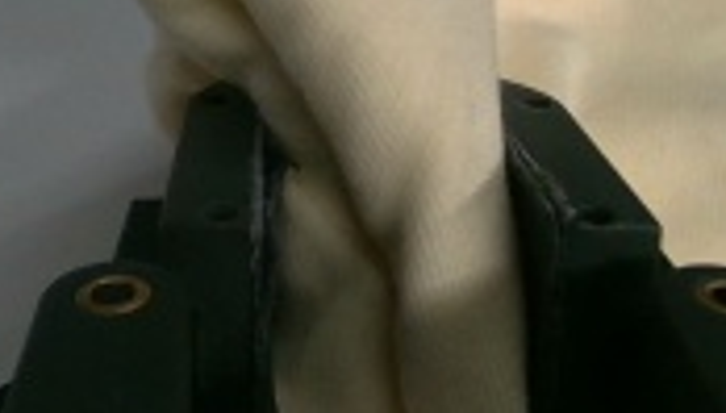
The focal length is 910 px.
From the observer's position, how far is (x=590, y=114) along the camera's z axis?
138 mm

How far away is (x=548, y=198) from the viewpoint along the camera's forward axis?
0.082 m

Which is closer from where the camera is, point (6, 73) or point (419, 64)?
point (419, 64)

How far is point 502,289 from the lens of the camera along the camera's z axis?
8.7cm

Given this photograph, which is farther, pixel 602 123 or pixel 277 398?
pixel 602 123

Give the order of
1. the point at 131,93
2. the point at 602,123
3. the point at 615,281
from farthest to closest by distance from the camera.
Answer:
the point at 131,93, the point at 602,123, the point at 615,281

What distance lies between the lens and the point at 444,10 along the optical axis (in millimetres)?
94

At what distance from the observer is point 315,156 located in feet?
0.315

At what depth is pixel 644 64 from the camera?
15.6cm

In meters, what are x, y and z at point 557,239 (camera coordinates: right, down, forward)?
(0.016, 0.003, 0.079)

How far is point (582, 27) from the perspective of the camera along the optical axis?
0.154 metres

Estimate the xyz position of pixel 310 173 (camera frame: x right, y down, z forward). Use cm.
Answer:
(-0.6, -0.4, 9.7)

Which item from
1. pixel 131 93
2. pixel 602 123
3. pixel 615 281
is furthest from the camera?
pixel 131 93

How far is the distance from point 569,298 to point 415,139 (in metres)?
0.020

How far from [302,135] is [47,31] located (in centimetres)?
7.8

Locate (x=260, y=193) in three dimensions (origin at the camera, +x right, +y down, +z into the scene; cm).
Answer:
(-1.0, -0.1, 8.9)

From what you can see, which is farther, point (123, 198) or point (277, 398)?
point (123, 198)

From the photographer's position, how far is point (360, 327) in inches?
3.70

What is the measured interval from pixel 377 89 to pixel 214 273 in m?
0.024

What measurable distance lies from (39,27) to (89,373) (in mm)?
106

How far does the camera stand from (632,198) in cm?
8.3

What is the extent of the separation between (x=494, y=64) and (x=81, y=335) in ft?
0.172
